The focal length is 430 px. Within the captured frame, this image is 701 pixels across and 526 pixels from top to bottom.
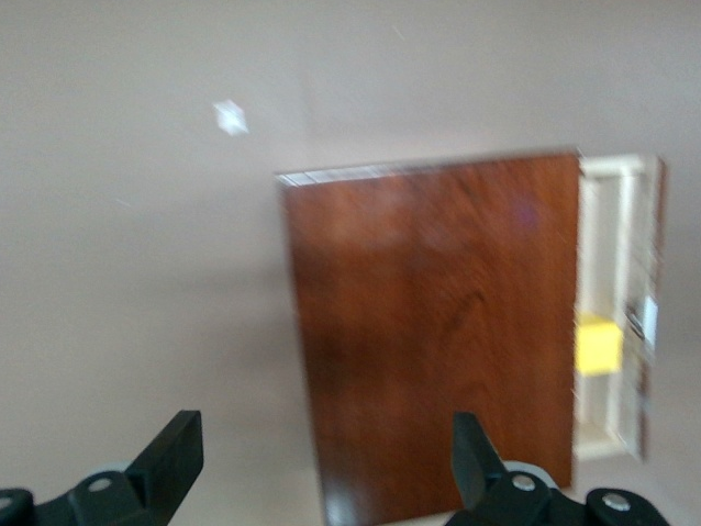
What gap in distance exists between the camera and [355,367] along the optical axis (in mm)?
374

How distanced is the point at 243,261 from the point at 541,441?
397 millimetres

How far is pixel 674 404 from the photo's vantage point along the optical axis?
2.209 feet

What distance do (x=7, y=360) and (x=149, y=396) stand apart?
0.590ft

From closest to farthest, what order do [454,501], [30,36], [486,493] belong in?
1. [486,493]
2. [454,501]
3. [30,36]

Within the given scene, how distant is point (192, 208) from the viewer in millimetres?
534

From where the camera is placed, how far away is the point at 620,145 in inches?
22.79

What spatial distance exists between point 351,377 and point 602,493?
28.6cm

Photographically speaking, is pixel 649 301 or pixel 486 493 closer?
pixel 486 493

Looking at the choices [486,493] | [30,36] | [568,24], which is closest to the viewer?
[486,493]

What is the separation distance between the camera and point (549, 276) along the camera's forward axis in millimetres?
379

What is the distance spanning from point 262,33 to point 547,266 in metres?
0.412

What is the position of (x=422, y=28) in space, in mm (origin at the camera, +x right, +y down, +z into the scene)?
(89, -289, 523)

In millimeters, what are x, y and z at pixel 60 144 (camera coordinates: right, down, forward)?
(-342, -140, 502)

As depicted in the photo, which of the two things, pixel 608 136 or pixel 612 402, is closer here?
pixel 612 402

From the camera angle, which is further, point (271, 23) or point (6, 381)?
point (6, 381)

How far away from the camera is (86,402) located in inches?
22.23

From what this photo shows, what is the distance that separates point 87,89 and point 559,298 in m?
0.559

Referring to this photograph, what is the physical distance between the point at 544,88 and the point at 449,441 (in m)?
0.456

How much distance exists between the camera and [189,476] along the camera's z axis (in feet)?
0.464

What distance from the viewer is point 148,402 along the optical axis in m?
0.575

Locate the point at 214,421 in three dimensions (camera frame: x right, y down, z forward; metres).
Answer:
(-0.189, 0.221, 0.591)

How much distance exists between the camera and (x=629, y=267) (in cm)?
43.9
